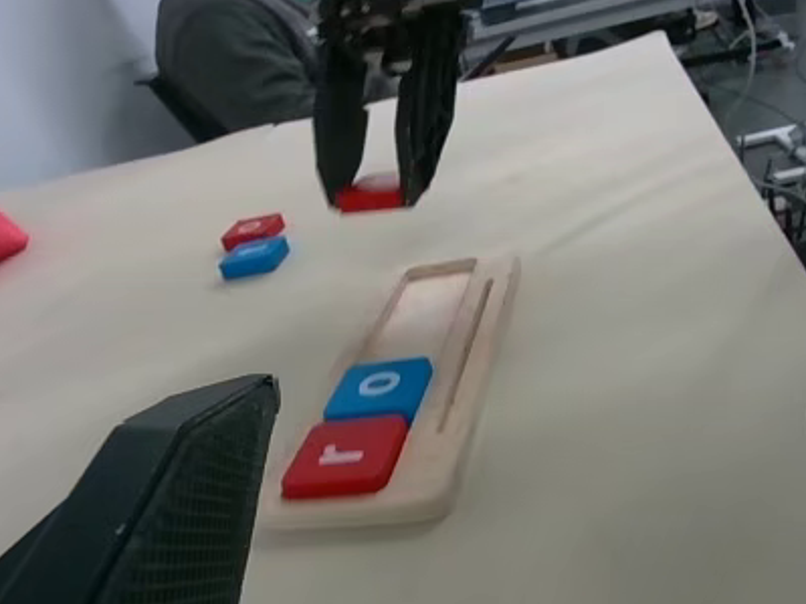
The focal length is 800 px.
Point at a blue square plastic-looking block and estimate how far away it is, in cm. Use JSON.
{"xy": [392, 384], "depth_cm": 24.3}
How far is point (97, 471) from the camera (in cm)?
6.9
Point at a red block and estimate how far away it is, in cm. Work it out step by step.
Position in the image: (348, 455)
Edge pixels: (291, 462), (398, 453)
Apparent size = sqrt((398 - 291)^2 + (462 - 453)^2) = 107 px
True size ≈ 3.0 cm
Depth = focal length * true size / apparent size = 800 * 3.0 / 107 = 22.4 cm
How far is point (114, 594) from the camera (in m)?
0.06
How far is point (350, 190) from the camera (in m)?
0.36
